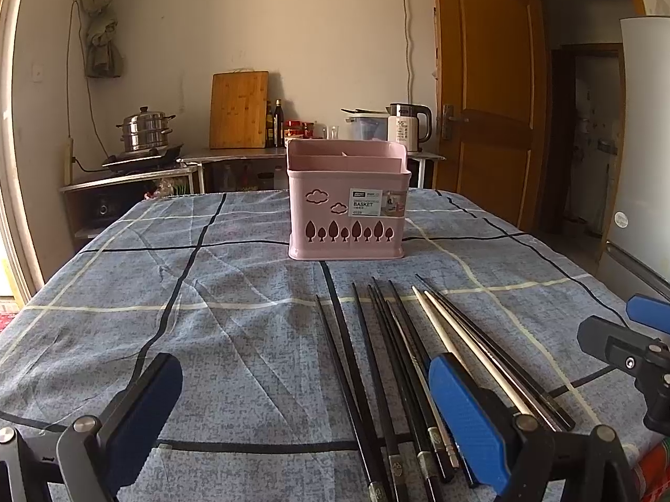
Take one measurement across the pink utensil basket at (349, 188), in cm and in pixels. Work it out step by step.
Real size ≈ 13.9 cm
Opposite edges: (290, 199), (405, 199)
Apparent size = 405 − 290 = 115 px
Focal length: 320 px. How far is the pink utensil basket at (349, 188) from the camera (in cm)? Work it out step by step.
Depth = focal length × real size ÷ apparent size = 320 × 13.9 ÷ 115 = 38.7 cm
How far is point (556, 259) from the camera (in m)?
0.380
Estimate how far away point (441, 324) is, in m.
0.272
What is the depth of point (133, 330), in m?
0.260
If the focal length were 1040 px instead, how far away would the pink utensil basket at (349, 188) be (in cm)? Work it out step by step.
Depth = focal length × real size ÷ apparent size = 1040 × 13.9 ÷ 115 = 125.7 cm
